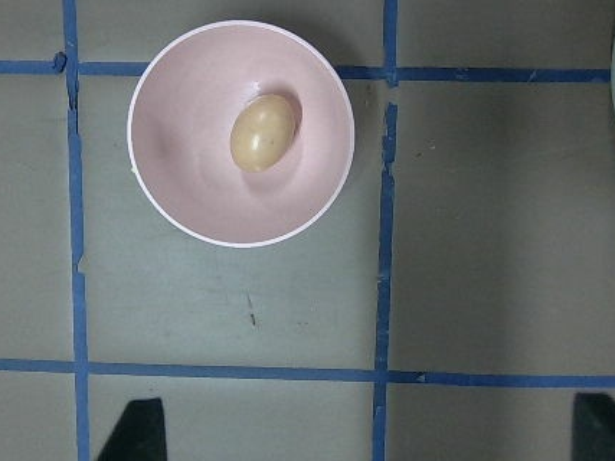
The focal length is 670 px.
Query: Suppose you set the egg at pixel [261, 133] and the bowl at pixel [180, 175] one over the other. Which one could be fully concealed beneath the other, the bowl at pixel [180, 175] or the egg at pixel [261, 133]?
Result: The egg.
Query: Which of the bowl at pixel [180, 175] or the egg at pixel [261, 133] would be the wrong answer to 'which is smaller in real life?'
Result: The bowl.
